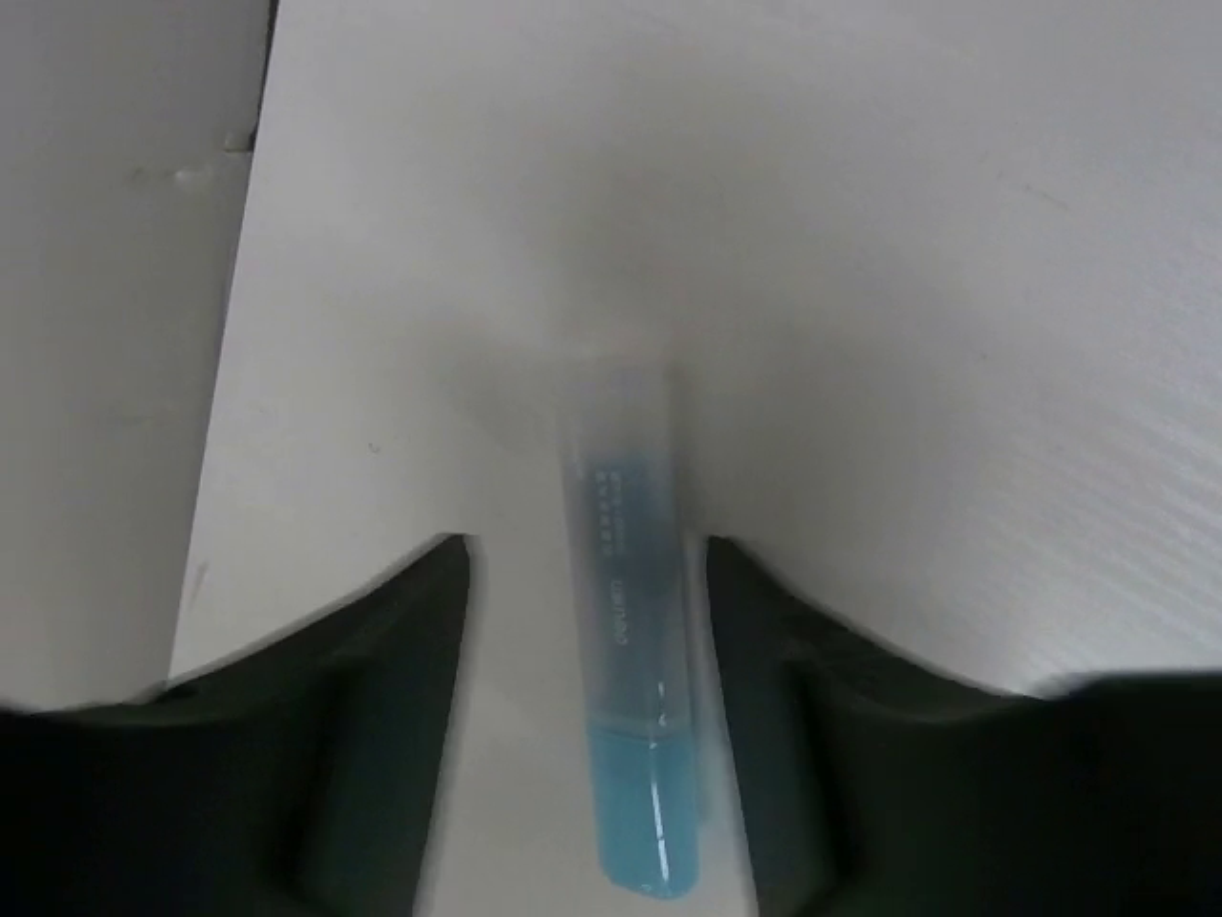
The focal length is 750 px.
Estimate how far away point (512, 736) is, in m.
0.199
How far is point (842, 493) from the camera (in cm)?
13.7
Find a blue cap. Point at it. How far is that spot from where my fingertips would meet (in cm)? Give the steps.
Where the fingertips would meet: pixel (587, 550), depth ~ 14.9 cm
Blue cap: pixel (646, 812), depth ~ 16.9 cm
Ahead = object depth - fingertip depth = 16.9 - 14.9 = 2.0 cm
Right of the fingertips ~ 1.3 cm
Down from the fingertips ~ 6.2 cm
Distance = sqrt(ahead**2 + right**2 + down**2) = sqrt(2.0**2 + 1.3**2 + 6.2**2) = 6.6 cm
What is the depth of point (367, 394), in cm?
19.3
